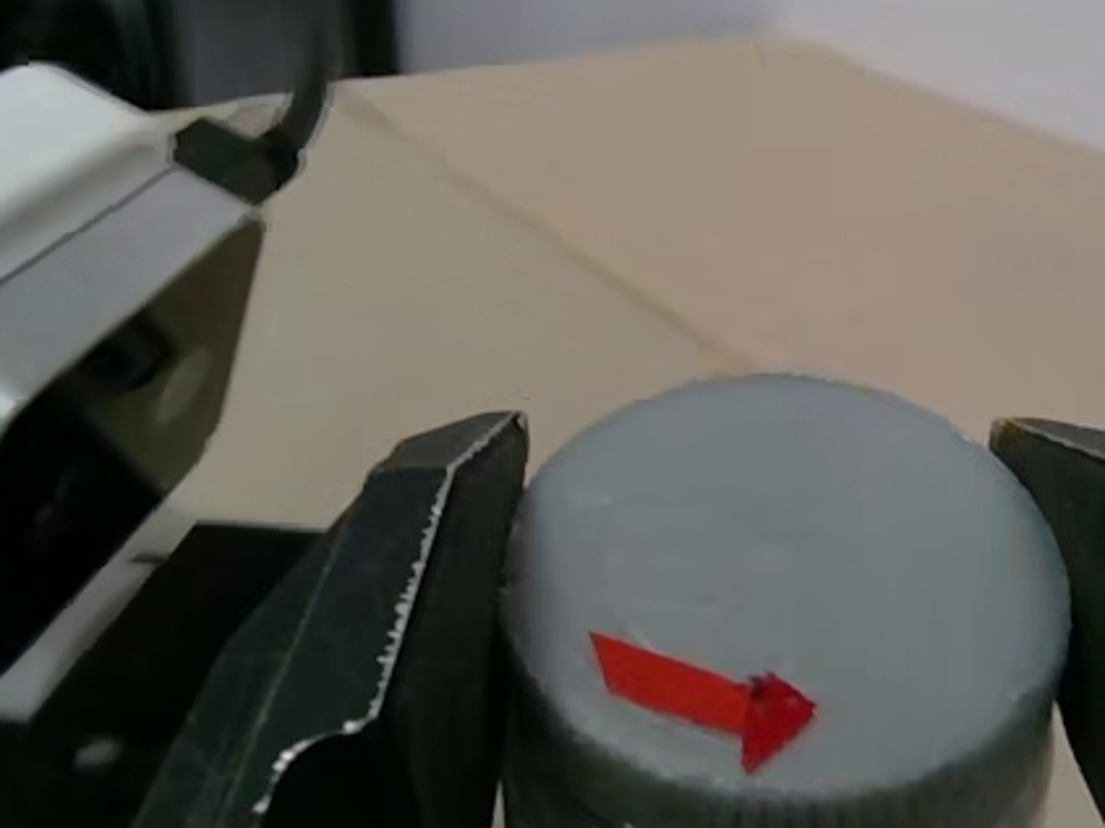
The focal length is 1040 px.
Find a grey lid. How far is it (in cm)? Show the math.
Location: (805, 528)
Endpoints: (508, 625), (1067, 625)
Size in the image = 1067 - 508 = 559 px
Actual size ≈ 4.2 cm
Distance = focal length × actual size / size in the image = 1040 × 4.2 / 559 = 7.8 cm
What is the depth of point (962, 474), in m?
0.090
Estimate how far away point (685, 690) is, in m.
0.073
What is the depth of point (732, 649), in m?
0.075
